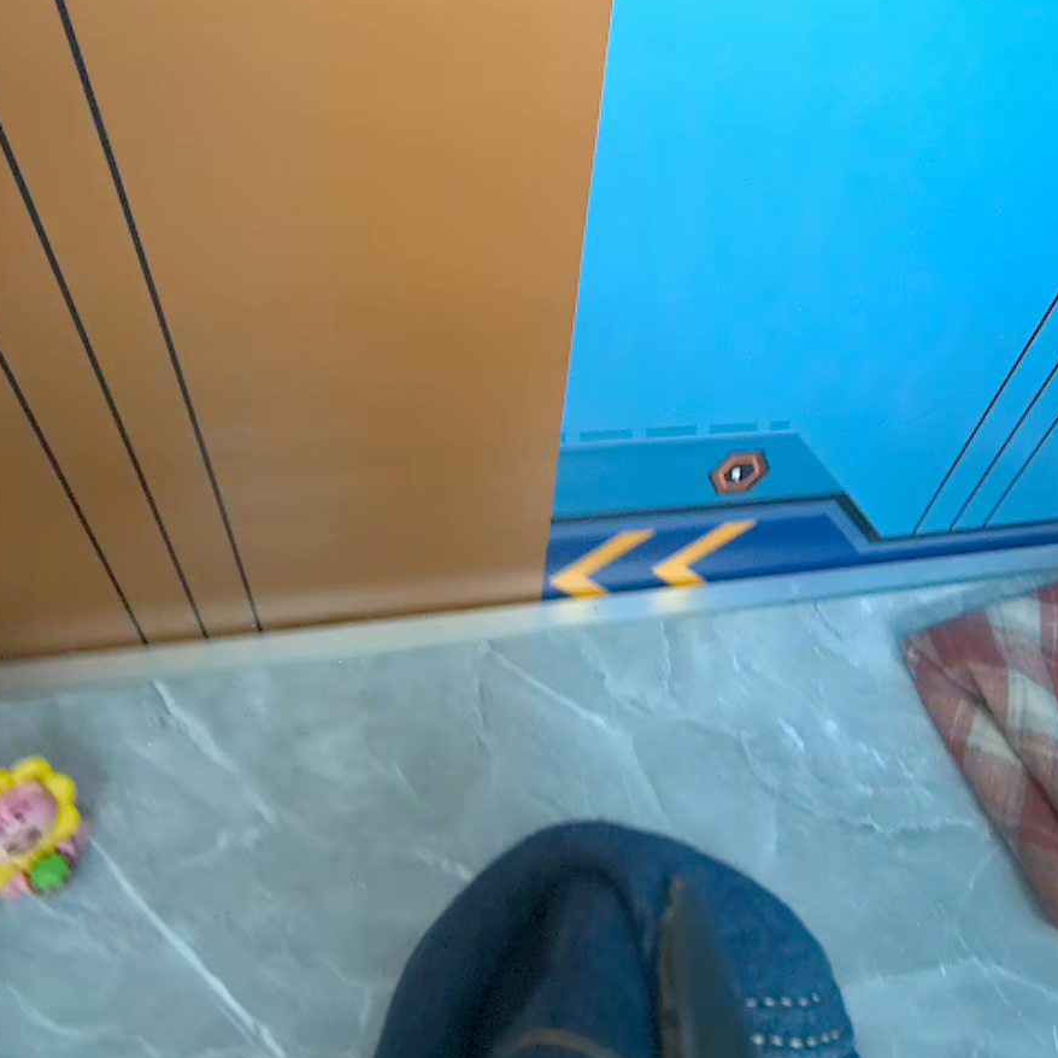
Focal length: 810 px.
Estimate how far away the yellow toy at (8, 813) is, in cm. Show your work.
Physical size: about 6.3 cm
Endpoints: (0, 769), (24, 892)
Size in pixels = sqrt((24 - 0)^2 + (892 - 769)^2) = 125 px
Distance = focal length * physical size / size in pixels = 810 * 6.3 / 125 = 40.8 cm
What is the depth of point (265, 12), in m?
0.309
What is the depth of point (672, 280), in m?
0.446
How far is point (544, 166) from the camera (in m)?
0.381
